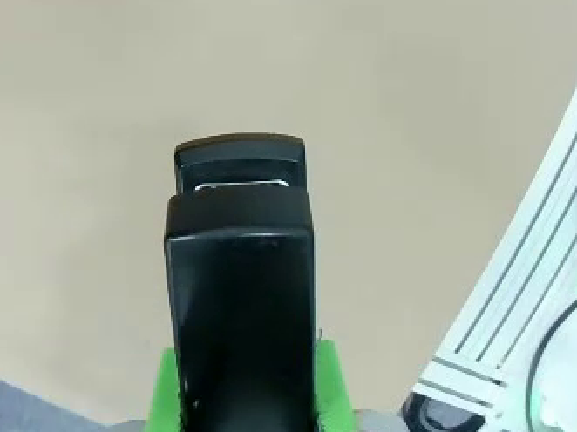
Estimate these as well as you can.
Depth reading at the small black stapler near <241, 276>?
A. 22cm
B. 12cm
B. 12cm
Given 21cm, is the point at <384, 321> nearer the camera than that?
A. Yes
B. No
B. No
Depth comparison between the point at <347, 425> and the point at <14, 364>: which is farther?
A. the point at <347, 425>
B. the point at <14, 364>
B. the point at <14, 364>
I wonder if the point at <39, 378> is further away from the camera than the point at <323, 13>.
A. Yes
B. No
A. Yes
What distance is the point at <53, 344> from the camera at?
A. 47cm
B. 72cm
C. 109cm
A. 47cm
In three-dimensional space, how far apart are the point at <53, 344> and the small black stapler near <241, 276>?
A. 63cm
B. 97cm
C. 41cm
C. 41cm
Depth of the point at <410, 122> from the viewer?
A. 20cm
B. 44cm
B. 44cm
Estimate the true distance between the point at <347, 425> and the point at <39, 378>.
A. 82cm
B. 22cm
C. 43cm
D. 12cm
C. 43cm
